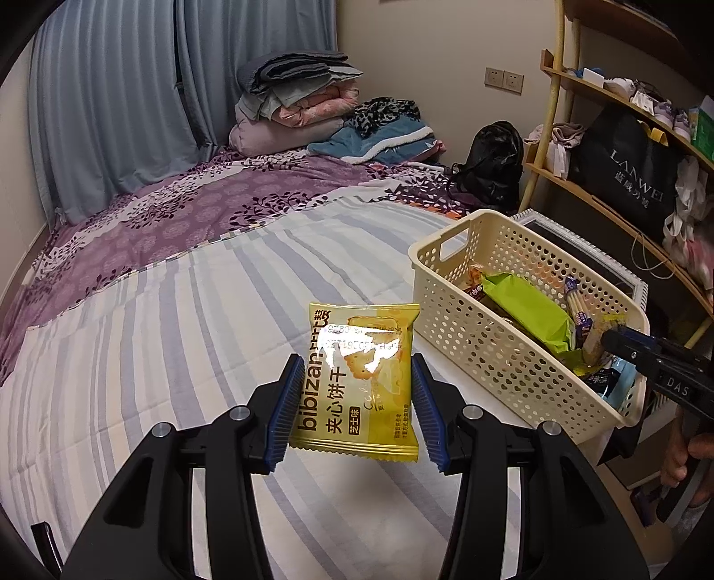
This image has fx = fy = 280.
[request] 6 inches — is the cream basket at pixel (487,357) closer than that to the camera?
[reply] no
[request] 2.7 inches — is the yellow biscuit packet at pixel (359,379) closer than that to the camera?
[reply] no
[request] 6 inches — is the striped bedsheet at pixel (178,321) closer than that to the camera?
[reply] no
